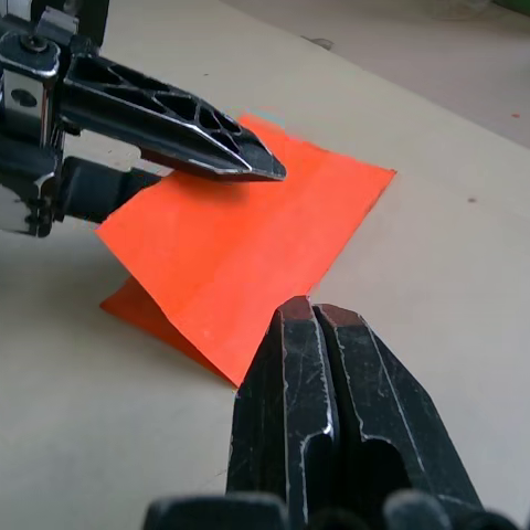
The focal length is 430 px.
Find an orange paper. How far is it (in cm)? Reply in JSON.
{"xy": [214, 253], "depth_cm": 16.4}
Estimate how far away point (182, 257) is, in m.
0.158
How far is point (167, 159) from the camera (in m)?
0.146
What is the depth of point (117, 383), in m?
0.159
